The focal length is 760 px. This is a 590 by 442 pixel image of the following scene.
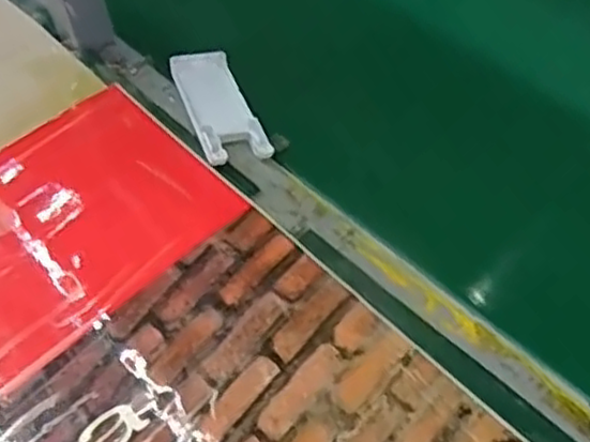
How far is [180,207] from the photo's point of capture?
44.3 centimetres

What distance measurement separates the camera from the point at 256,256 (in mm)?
420

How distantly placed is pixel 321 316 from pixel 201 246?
0.079m

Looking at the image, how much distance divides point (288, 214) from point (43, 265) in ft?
0.465

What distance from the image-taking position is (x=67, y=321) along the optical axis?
402 mm

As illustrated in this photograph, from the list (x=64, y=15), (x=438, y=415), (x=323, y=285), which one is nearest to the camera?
(x=438, y=415)

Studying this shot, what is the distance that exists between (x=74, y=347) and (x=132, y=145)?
0.453 feet

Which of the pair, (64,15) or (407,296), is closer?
(407,296)

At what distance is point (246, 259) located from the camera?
418 millimetres

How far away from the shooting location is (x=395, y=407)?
1.219 feet

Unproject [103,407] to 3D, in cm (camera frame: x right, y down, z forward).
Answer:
(-9.6, 9.3, 37.7)

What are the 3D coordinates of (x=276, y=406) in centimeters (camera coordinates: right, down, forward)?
(-0.9, 9.1, 37.3)

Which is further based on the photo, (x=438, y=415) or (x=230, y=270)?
(x=230, y=270)

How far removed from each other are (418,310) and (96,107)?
243 mm

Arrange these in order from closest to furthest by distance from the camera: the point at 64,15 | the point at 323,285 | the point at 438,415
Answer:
the point at 438,415 < the point at 323,285 < the point at 64,15

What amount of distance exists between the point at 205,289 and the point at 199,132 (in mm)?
112

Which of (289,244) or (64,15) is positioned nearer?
(289,244)

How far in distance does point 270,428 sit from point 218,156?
168 millimetres

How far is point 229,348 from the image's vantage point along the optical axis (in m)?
0.390

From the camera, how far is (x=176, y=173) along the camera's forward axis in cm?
46.1

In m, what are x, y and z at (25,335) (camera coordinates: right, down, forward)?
(-0.143, 0.061, 0.397)

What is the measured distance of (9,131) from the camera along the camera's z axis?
0.497 metres

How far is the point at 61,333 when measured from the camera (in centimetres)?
39.9
